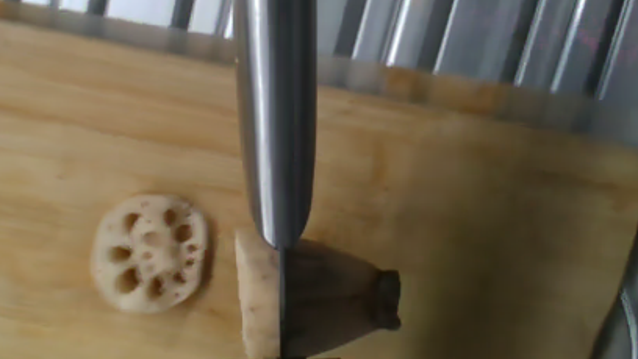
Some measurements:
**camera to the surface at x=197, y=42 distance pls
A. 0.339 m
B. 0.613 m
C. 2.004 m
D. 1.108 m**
A. 0.339 m

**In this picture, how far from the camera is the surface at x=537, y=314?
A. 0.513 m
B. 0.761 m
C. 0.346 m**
C. 0.346 m

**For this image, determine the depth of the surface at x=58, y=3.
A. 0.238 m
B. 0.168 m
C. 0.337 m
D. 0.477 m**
C. 0.337 m

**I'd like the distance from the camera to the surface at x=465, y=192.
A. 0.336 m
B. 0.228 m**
A. 0.336 m

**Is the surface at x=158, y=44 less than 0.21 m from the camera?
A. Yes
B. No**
B. No

